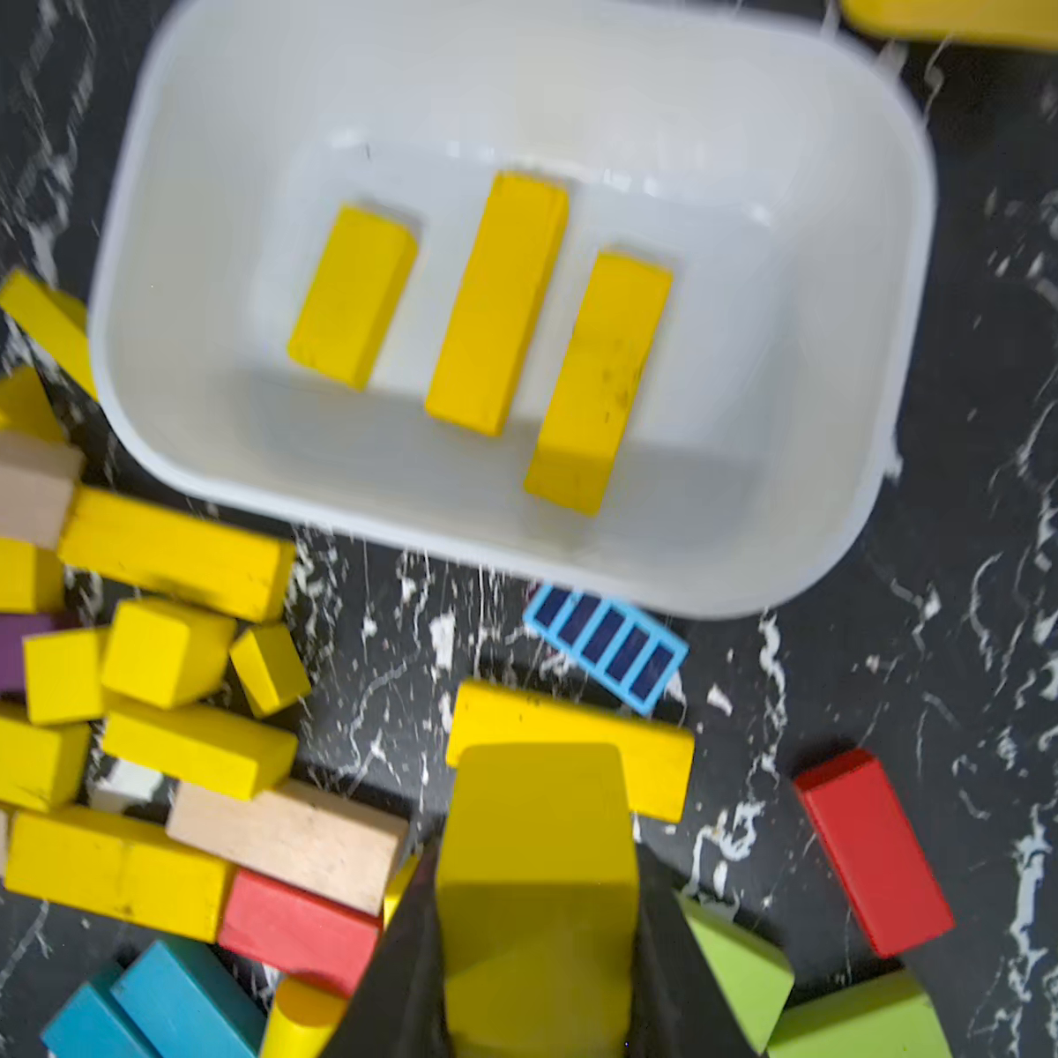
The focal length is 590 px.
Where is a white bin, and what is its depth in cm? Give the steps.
Location: (156, 230)
Endpoints: (113, 188), (909, 355)
Apparent size = sqrt((909 - 113)^2 + (355 - 188)^2) = 813 px
True size ≈ 24.7 cm
Distance = focal length * true size / apparent size = 590 * 24.7 / 813 = 17.9 cm
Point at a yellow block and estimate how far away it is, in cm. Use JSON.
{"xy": [538, 805], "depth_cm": 8.4}
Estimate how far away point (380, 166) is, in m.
0.24
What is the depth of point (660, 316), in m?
0.23
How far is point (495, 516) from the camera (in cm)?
23.5
